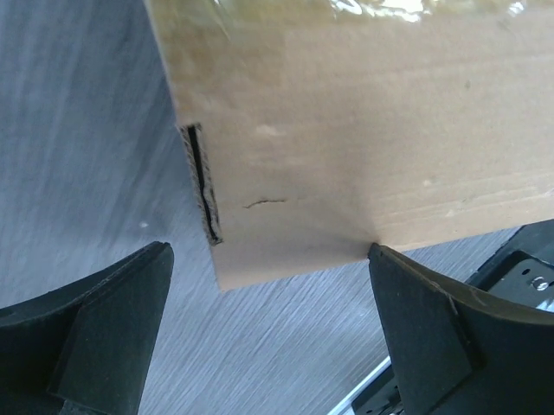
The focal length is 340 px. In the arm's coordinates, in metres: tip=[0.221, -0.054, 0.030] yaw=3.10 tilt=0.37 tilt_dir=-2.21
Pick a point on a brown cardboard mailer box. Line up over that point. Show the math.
Brown cardboard mailer box: at (347, 124)
Going straight down, the gripper lands at: (270, 250)
Gap right in the image: about 0.019 m
Gap up in the image: about 0.062 m
Image right, in the arm's axes = (cos(yaw), sin(yaw)) = (cos(3.10), sin(3.10)) = (-0.999, 0.042)
Image up, in the arm's axes = (-sin(yaw), cos(yaw)) = (-0.042, -0.999)
Move = gap right * image right + gap up * image up = 0.019 * (-0.999, 0.042) + 0.062 * (-0.042, -0.999) = (-0.022, -0.061) m
Target = tip + move = (0.221, -0.054) + (-0.022, -0.061) = (0.199, -0.115) m
Distance to move = sqrt((-0.022)^2 + (-0.061)^2) = 0.065 m
Lined up to begin with (within 0.02 m)? 0.065 >= 0.02, so no
